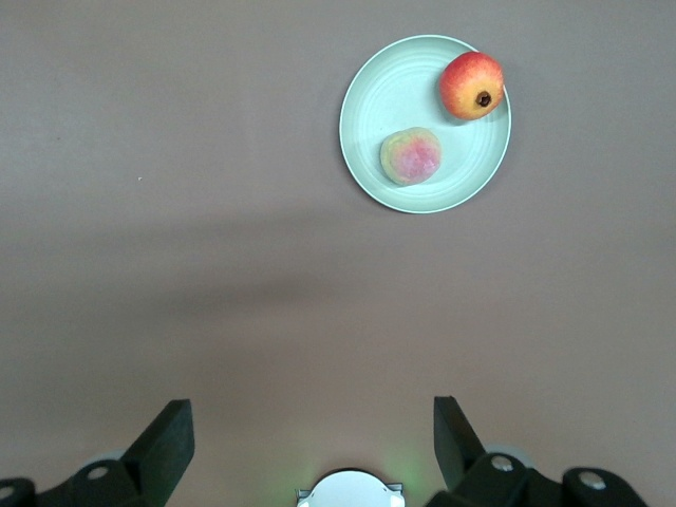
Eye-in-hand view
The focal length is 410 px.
Operator: How far sideways, vertically and forward or back is the fruit at (472, 81) from the tool tip (cm)? Tell me briefly.
Robot: Travel 16.7 centimetres right, 22.4 centimetres up and 33.5 centimetres forward.
